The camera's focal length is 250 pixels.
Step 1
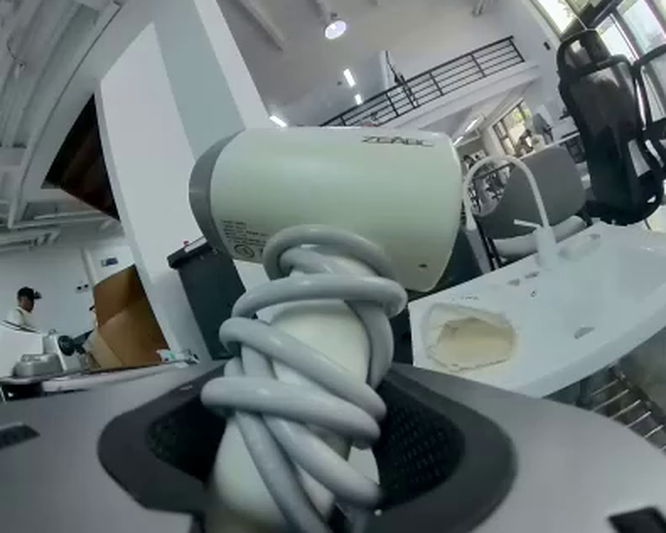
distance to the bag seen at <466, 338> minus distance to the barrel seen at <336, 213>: 463 mm
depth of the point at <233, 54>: 714 mm
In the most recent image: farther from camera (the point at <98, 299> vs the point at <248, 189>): the point at <98, 299>
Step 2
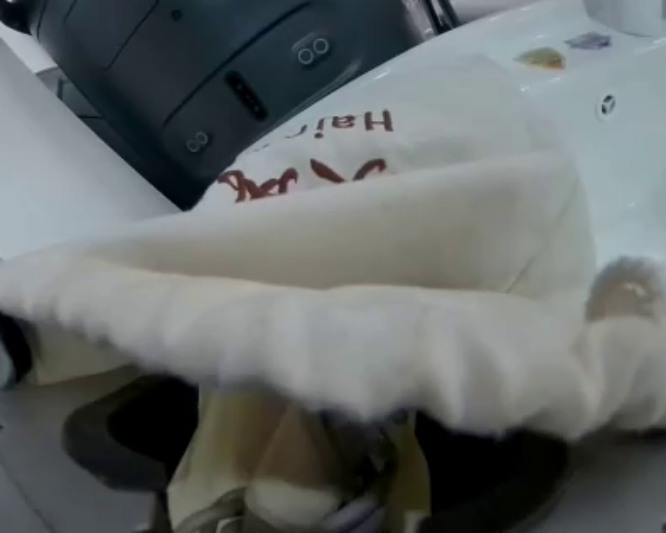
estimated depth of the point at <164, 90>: 283 mm
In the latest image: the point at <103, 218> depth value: 273 mm
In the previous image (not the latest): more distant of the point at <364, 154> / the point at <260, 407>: the point at <364, 154>
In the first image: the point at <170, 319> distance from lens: 1224 mm
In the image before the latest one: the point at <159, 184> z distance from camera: 1293 mm
